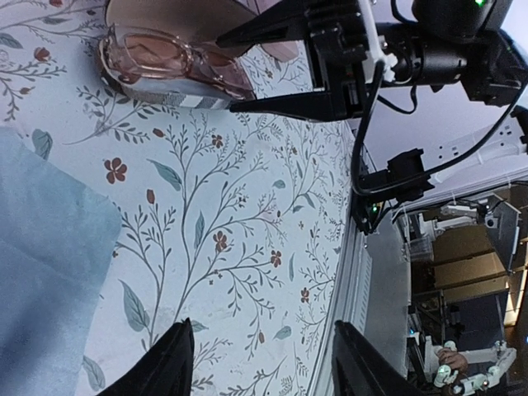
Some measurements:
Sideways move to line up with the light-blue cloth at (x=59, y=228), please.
0.106m left
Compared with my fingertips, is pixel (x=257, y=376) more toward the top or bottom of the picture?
bottom
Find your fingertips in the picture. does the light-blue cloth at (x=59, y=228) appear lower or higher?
higher
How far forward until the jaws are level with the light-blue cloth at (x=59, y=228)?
0.038m
